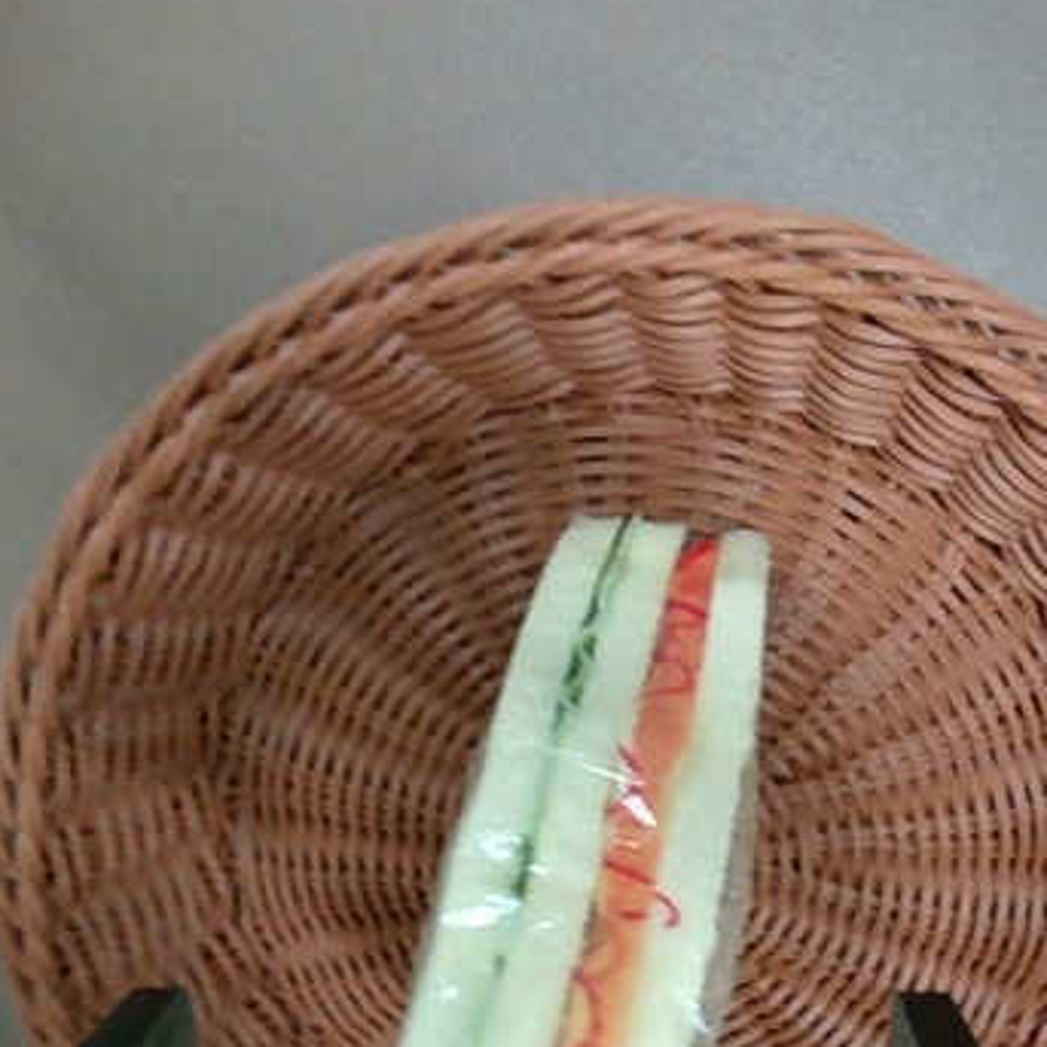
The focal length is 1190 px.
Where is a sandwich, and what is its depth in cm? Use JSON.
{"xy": [572, 920], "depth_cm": 20.9}
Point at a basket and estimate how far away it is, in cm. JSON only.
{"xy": [1030, 676], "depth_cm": 27.7}
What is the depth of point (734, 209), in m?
0.224
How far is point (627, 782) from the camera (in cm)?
22.3
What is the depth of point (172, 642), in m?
0.277
